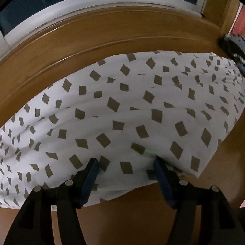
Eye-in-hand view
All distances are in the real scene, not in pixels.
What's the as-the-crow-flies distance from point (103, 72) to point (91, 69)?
The Euclidean distance from point (103, 72) to point (91, 69) measures 2.0 centimeters.
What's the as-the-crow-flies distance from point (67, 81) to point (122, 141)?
The Euclidean distance from point (67, 81) to point (122, 141) measures 11.9 centimeters.
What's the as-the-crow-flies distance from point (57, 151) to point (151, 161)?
The Euclidean distance from point (57, 151) to point (151, 161) measures 11.0 centimeters.
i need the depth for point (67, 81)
The photo places point (67, 81) at a depth of 15.1 centimeters.
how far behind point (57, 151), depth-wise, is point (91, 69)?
Measured from the camera, point (91, 69) sits behind point (57, 151) by 3.6 centimeters.
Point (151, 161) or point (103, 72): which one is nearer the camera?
Comparing point (151, 161) with point (103, 72), the nearer to the camera is point (151, 161).
